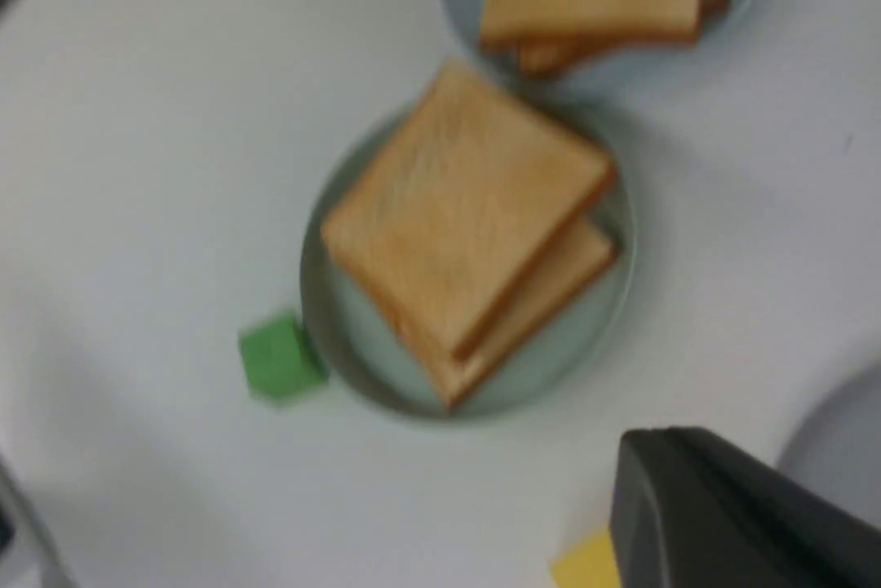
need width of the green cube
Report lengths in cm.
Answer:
3.9 centimetres
